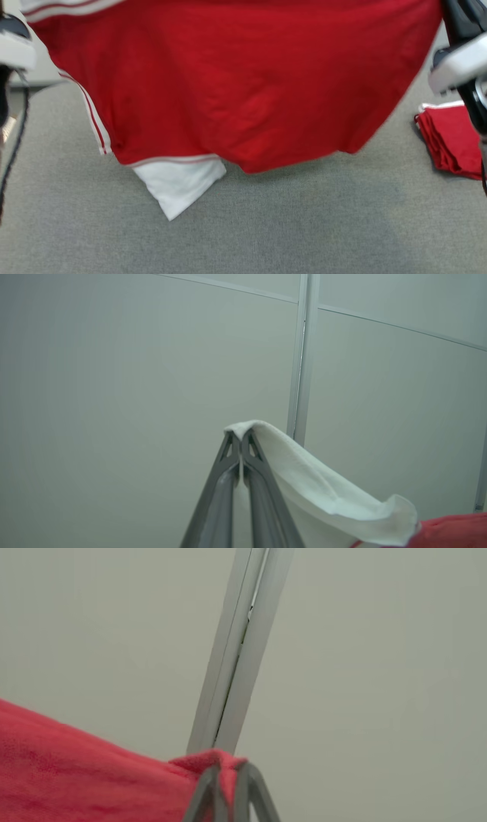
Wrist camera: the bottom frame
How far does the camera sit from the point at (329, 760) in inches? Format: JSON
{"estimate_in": 23.2}
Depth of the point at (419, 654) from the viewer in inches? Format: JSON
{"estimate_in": 22.1}
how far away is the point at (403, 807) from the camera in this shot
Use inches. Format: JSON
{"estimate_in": 22.7}
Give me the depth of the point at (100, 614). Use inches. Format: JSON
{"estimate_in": 25.0}
